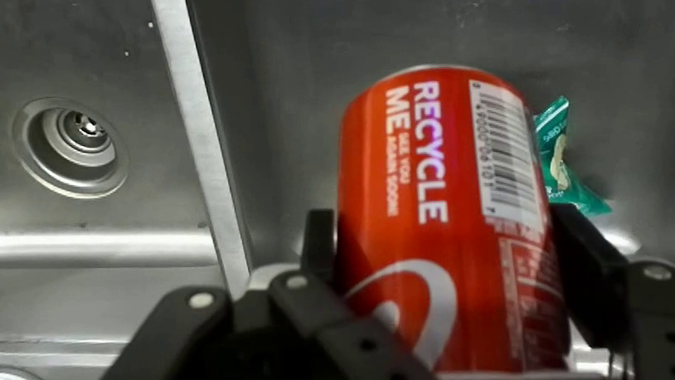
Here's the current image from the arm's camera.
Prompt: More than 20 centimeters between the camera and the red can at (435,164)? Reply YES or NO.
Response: NO

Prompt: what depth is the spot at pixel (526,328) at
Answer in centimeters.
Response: Depth: 12.8 centimeters.

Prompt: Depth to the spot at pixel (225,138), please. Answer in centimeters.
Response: That's 42.0 centimeters.

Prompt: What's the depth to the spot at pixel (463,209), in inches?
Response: Around 5.4 inches.

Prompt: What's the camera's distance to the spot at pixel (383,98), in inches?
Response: Close to 6.3 inches.

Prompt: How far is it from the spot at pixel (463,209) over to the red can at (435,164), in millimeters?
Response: The distance is about 13 millimeters.

